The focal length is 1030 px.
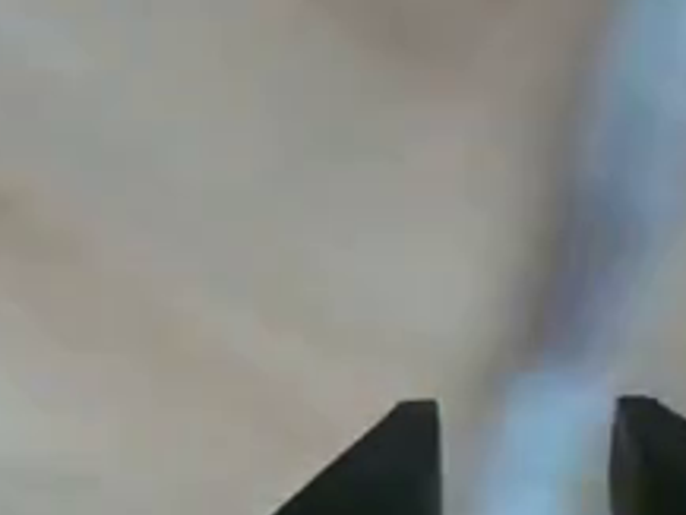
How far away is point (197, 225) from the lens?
0.454 ft

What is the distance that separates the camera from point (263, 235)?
13.8 cm

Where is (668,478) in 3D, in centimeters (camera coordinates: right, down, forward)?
(2.7, 1.8, 8.3)

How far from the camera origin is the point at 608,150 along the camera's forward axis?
0.128 m

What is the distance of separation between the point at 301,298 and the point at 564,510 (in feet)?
0.178

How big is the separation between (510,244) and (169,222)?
0.045 metres

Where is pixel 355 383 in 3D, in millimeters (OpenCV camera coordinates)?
(2, 18, 149)

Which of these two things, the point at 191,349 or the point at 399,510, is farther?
the point at 191,349

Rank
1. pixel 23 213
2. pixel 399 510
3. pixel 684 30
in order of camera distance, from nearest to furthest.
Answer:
pixel 399 510, pixel 684 30, pixel 23 213

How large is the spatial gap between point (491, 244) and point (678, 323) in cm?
2.9

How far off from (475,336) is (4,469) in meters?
0.076

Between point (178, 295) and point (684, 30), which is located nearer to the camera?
point (684, 30)

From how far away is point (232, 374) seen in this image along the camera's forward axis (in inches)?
5.92

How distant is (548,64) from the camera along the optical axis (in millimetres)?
123

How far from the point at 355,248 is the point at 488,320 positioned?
21mm

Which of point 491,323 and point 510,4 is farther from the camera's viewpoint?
point 491,323

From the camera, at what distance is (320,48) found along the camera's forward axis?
125mm

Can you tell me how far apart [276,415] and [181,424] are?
14 mm

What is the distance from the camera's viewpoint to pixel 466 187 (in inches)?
5.20

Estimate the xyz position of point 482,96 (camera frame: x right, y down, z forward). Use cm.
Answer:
(1.7, -2.0, 12.6)

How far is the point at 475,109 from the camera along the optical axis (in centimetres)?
12.7

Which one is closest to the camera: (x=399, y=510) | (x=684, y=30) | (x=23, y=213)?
(x=399, y=510)

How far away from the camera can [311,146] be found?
0.431 ft
